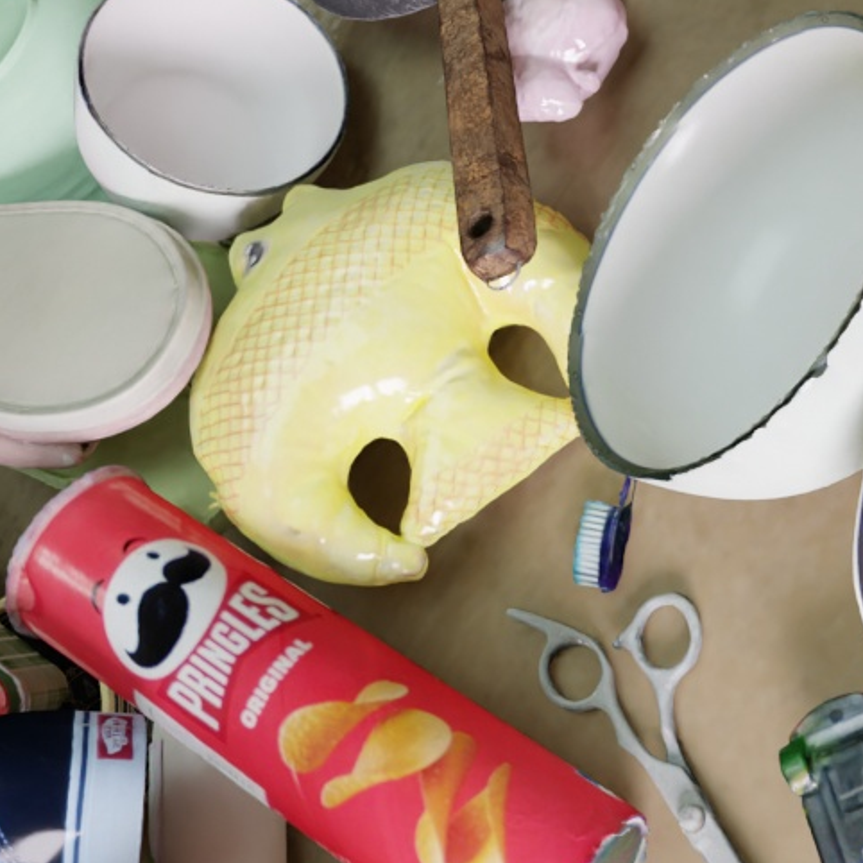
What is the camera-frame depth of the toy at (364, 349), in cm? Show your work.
Edges: (396, 169), (396, 584)
Actual size across the view ≈ 15.5 cm
Apparent size = 584 − 169 = 415 px
Focal length ≈ 1640 px
Distance from the camera = focal length × actual size / apparent size = 1640 × 15.5 / 415 = 61.3 cm
